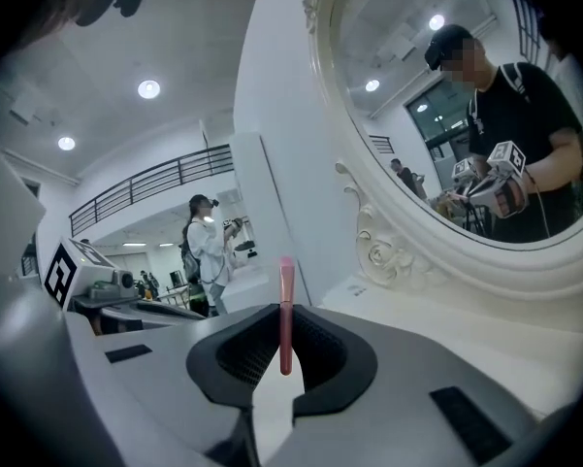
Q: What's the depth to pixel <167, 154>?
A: 3014 mm.
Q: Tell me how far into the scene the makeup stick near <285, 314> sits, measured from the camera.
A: 103 mm.
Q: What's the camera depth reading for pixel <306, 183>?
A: 611 mm.
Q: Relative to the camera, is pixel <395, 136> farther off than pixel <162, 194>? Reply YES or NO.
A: NO.
